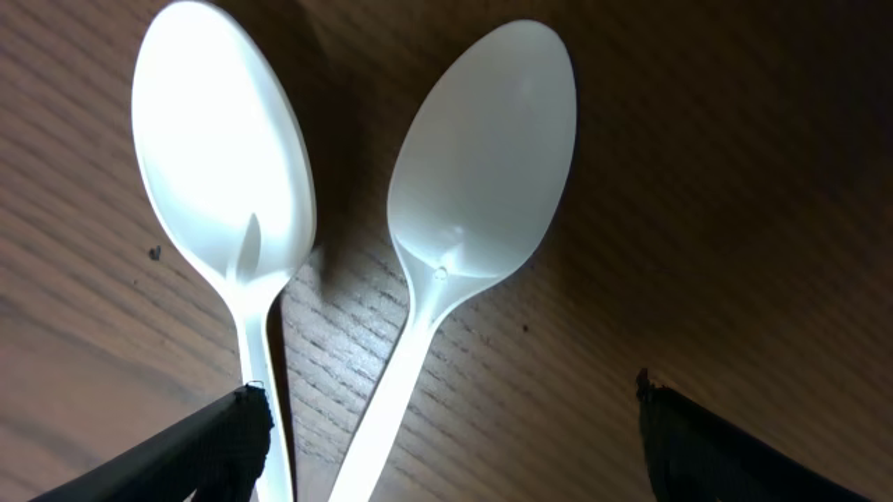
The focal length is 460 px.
**Question:** What is the current distance between the fingertips and the spoon at (482, 168) (cm)? Return JSON.
**Answer:** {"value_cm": 5.4}

